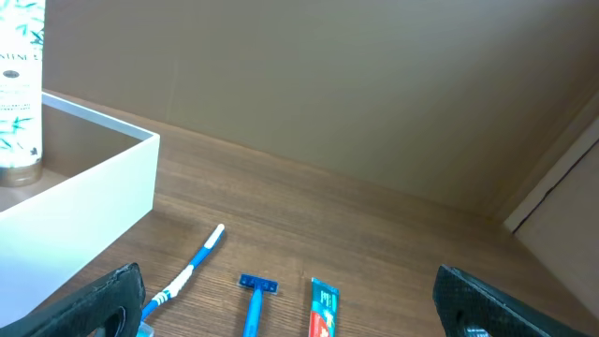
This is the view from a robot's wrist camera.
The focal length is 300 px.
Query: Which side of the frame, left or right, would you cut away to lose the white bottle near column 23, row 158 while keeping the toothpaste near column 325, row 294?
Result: left
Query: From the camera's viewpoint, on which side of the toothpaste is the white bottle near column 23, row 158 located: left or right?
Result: left
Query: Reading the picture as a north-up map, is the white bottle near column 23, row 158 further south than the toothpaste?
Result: no
